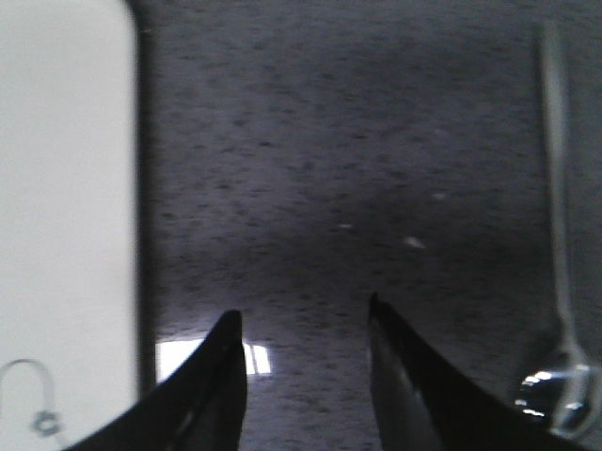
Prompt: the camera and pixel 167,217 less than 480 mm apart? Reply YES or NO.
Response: YES

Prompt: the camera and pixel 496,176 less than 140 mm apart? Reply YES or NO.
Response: NO

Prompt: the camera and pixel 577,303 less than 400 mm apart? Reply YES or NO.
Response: YES

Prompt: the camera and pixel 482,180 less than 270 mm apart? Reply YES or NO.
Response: YES

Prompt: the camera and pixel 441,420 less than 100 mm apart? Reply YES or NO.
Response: YES

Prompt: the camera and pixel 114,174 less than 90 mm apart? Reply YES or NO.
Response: NO

